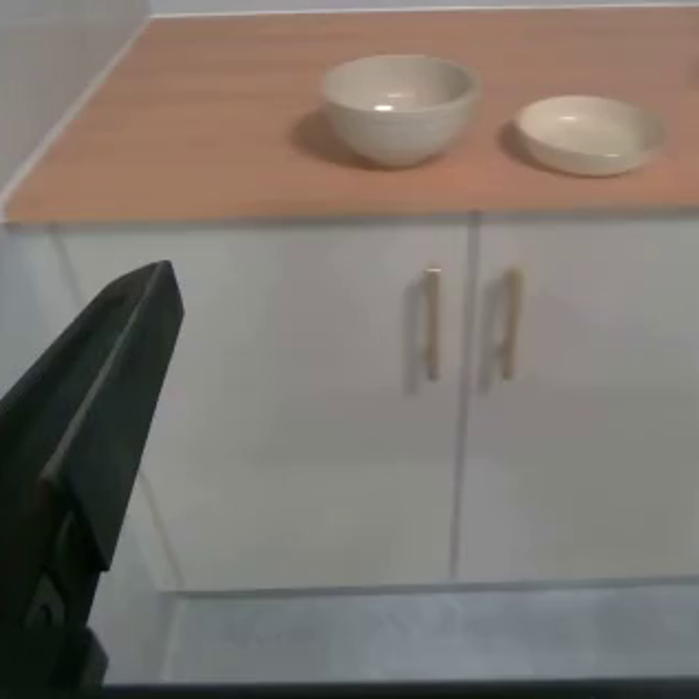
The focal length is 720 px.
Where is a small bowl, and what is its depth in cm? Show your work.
Position in the image: (380, 126)
Edge pixels: (327, 111), (470, 111)
Apparent size = 470 − 327 = 143 px
Real size ≈ 12.1 cm
Distance from the camera = focal length × real size ÷ apparent size = 720 × 12.1 ÷ 143 = 60.9 cm
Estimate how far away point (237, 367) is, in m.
0.751
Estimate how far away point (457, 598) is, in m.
1.128
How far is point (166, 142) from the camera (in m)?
0.696
